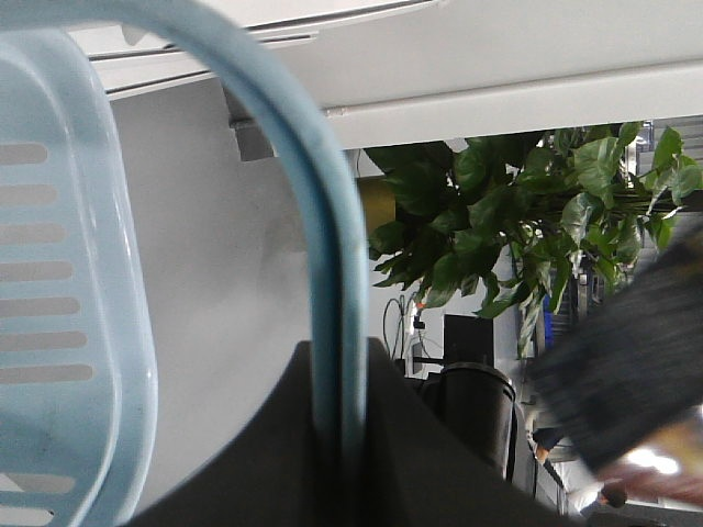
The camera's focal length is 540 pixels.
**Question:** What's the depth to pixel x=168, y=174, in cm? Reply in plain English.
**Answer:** Looking through the camera, pixel x=168, y=174 is about 137 cm away.

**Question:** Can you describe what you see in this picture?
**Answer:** I see part of a light blue slotted plastic item up close, with a leafy green plant, white furniture and some dark objects beyond it, all appearing tilted sideways.

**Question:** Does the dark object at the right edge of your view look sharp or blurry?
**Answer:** It looks blurry.

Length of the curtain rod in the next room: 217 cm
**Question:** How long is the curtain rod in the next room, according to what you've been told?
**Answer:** The curtain rod is 217 cm long.

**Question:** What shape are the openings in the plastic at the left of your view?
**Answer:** They are long, narrow slots with rounded ends.

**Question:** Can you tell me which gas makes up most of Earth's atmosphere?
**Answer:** Nitrogen

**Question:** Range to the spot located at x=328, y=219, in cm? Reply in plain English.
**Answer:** Relative to the camera, the spot located at x=328, y=219 sits at a depth of 8 cm.

